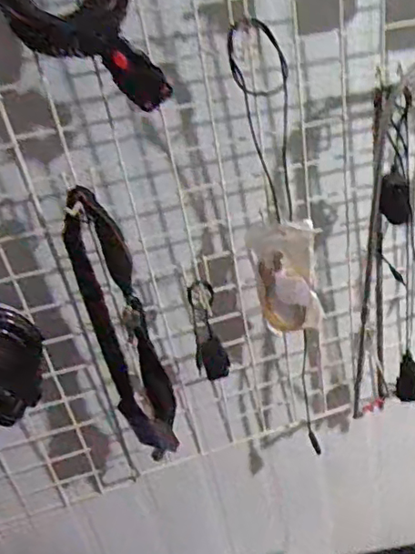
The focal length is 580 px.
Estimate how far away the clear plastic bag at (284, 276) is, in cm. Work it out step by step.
Opposite edges: (284, 222), (284, 333)
Physical span ≈ 13.4 cm
Apparent span = 333 − 222 = 111 px
Depth = focal length × physical span / apparent span = 580 × 13.4 / 111 = 70.0 cm
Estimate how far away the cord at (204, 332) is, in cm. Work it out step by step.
Opposite edges: (194, 281), (217, 380)
Physical span ≈ 12.7 cm
Apparent span = √((217 − 194)² + (380 − 281)²) = 102 px
Depth = focal length × physical span / apparent span = 580 × 12.7 / 102 = 72.2 cm
